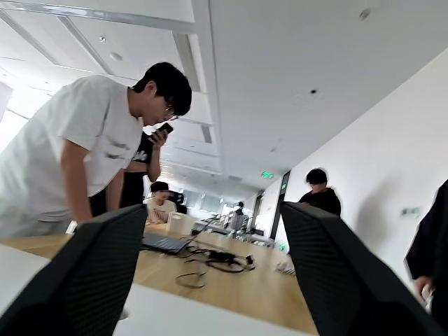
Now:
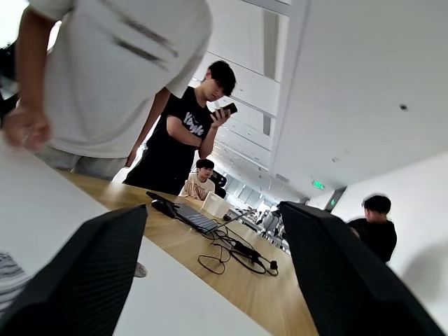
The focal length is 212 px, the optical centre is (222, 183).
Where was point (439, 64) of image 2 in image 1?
[329, 50]
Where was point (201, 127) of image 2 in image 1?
[143, 152]
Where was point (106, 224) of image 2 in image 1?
on the gripper
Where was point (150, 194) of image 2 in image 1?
hidden
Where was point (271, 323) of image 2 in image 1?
[261, 311]
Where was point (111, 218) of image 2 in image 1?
on the gripper
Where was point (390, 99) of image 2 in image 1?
[300, 87]
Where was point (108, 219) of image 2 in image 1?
on the gripper
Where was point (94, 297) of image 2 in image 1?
on the gripper
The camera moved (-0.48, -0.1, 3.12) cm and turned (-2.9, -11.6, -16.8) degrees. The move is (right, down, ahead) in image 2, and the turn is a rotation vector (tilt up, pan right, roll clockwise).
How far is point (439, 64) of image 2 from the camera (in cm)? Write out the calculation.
Same point in image 1: (329, 50)
Lens distortion: too large to triangulate
Estimated depth ~ 139.9 cm
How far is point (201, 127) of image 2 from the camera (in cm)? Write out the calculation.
Same point in image 1: (143, 152)
Lens distortion: small
Corrected for the turn = (143, 152) rotated by (2.9, 11.6, 16.8) degrees = (201, 128)
Disparity in y = 128 - 127 = 1 px, too small to triangulate
Estimated depth ~ 116.8 cm
